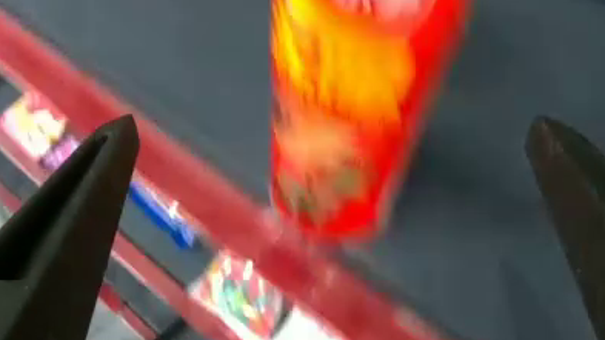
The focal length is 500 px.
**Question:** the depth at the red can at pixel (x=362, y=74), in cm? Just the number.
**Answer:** 15.7

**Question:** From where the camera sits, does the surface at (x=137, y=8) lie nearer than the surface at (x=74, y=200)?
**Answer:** No

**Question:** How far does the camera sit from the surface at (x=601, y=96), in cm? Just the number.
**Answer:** 33.0

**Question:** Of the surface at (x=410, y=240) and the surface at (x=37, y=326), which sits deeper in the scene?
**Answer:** surface at (x=410, y=240)

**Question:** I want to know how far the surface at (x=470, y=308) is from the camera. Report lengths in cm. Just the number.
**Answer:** 24.4

